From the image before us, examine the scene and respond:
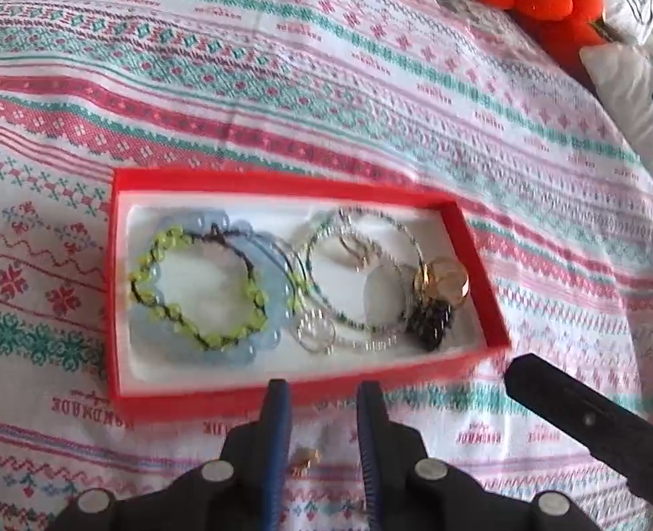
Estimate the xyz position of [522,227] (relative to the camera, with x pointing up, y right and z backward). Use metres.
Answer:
(0.035, 0.169, -0.324)

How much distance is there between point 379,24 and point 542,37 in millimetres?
541

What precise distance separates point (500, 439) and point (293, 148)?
0.23m

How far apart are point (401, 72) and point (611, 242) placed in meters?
0.31

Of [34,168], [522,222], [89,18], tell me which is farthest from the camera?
[522,222]

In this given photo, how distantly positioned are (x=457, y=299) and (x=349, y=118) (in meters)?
0.15

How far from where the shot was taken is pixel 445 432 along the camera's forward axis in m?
0.21

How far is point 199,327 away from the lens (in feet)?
0.46

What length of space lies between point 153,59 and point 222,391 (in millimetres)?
222

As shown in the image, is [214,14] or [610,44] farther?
[610,44]

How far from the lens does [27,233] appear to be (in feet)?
0.51

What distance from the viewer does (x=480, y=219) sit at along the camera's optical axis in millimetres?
297

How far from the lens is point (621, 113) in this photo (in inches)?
22.70

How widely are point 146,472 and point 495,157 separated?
38.2cm

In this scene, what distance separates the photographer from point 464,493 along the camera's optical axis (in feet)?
0.22

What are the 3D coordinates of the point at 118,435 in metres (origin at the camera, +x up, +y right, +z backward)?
(-0.070, -0.088, -0.144)

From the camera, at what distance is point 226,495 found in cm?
7.0

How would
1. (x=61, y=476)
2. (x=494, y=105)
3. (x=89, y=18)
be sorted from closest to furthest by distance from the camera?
(x=61, y=476), (x=89, y=18), (x=494, y=105)

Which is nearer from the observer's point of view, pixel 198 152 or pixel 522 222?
pixel 198 152

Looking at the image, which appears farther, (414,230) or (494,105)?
(494,105)

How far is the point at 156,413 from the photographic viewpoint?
0.435ft

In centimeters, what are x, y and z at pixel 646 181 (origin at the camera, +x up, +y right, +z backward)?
(11.5, 40.9, -39.7)

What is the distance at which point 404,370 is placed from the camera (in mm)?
160
